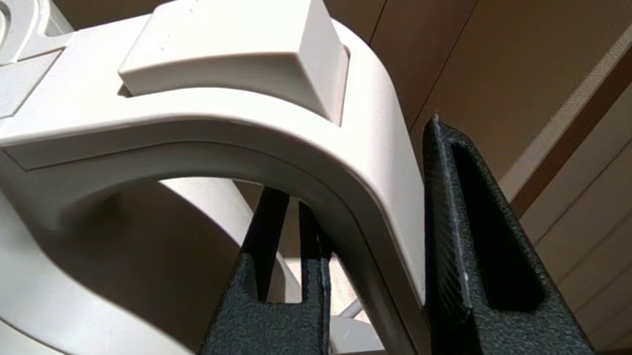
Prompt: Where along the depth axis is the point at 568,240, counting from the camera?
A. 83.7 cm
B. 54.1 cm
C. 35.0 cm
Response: A. 83.7 cm

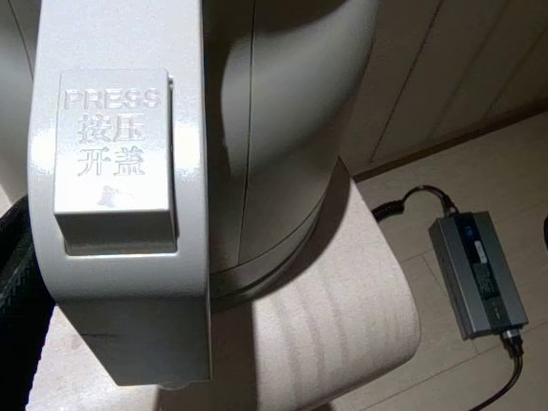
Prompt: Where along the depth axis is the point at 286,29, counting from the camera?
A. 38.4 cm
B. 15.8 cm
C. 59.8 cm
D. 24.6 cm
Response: B. 15.8 cm

